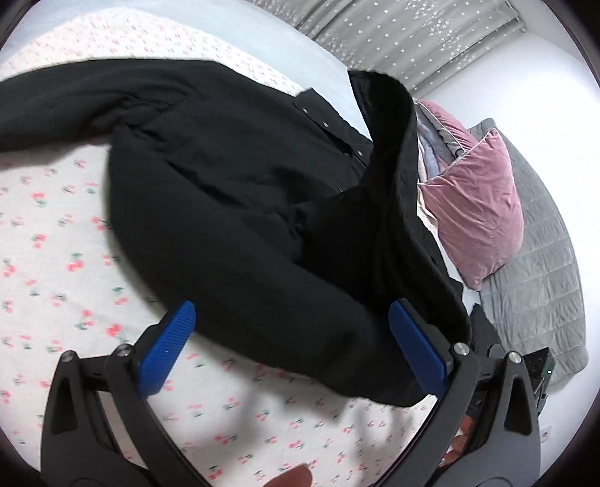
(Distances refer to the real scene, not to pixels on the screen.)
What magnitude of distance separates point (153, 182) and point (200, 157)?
8.0 centimetres

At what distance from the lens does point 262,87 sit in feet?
0.968

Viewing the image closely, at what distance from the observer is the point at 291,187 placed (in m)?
0.256

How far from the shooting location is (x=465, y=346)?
0.063m

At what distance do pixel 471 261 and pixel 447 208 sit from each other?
0.211 meters

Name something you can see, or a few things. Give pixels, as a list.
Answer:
- cherry-print white bedsheet [56,262]
- big black padded coat [239,209]

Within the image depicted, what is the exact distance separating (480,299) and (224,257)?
1177mm

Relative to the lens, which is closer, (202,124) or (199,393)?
(199,393)

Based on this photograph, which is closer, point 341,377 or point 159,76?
point 341,377

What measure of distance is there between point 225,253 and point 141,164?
0.086 metres

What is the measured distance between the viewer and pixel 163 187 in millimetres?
125

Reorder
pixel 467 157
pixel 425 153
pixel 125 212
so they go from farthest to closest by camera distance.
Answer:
pixel 425 153, pixel 467 157, pixel 125 212

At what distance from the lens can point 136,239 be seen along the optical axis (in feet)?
0.418

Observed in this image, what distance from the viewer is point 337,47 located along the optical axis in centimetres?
160.6

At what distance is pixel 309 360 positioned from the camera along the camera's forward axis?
128 mm

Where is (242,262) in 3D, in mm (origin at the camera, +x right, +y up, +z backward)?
(-25, -12, -124)

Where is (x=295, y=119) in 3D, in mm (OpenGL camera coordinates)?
(11, 185, -323)

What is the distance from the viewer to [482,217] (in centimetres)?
51.8
